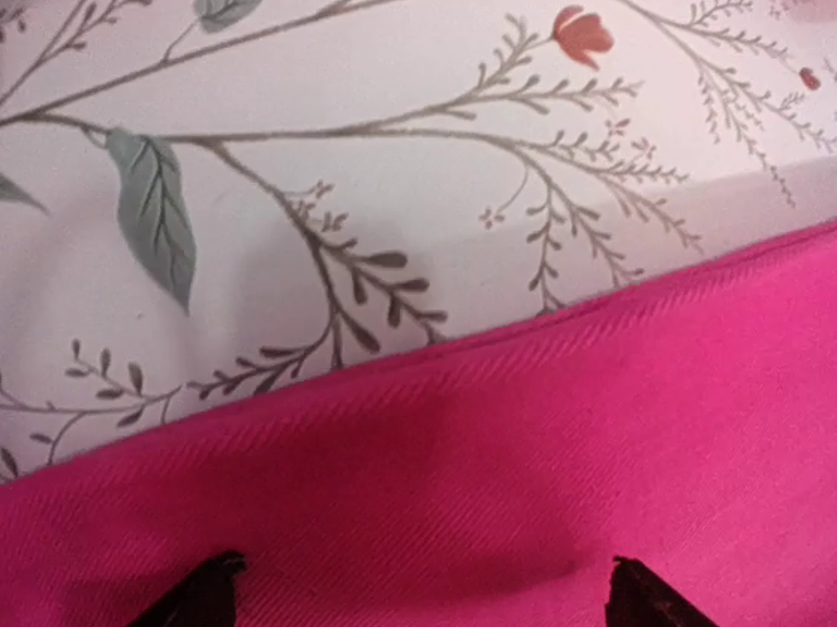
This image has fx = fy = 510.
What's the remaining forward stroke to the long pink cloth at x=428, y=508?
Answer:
The forward distance from the fingertips along the approach axis to the long pink cloth at x=428, y=508 is 0.010 m.
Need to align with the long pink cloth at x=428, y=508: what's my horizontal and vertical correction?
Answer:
Relative to where the gripper currently aims, the long pink cloth at x=428, y=508 lies 0.002 m to the right and 0.014 m up.
